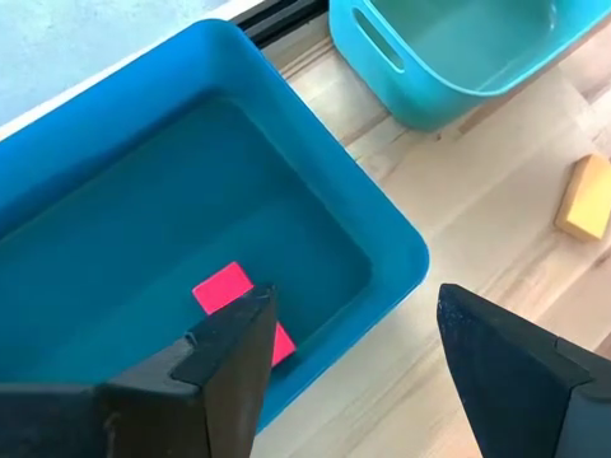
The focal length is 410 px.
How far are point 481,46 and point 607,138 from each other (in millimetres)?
126

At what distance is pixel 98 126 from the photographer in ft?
0.786

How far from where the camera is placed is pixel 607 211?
28.6 cm

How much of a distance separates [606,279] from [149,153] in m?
0.336

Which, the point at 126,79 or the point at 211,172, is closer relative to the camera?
the point at 126,79

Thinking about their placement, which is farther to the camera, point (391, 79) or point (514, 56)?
point (514, 56)

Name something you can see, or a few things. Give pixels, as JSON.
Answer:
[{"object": "red block", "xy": [229, 291]}]

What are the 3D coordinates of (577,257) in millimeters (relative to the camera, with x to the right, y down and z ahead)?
(201, 21, 292)

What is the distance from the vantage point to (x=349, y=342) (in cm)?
20.7

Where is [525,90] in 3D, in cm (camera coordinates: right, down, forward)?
(17.5, -11.0, 31.8)

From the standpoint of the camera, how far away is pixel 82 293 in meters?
0.255

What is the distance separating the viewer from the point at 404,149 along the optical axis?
297mm

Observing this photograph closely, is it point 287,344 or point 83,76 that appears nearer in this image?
point 287,344

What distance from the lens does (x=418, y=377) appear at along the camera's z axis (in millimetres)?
263

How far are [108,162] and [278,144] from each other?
0.109m

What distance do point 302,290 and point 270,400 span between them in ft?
0.247

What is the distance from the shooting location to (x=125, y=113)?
24.6 cm

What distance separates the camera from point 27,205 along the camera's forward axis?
0.252 metres
